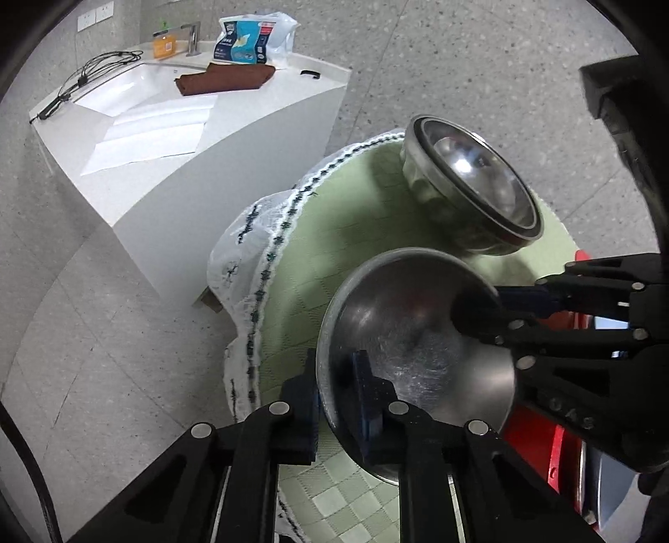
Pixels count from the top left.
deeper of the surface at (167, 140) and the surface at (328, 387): the surface at (167, 140)
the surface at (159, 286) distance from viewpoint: 42.1 centimetres
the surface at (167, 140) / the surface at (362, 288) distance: 43.5 centimetres
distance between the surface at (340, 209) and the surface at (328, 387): 14.8 centimetres
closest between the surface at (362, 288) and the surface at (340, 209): the surface at (362, 288)
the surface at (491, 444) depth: 5.4 centimetres
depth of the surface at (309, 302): 16.5 centimetres
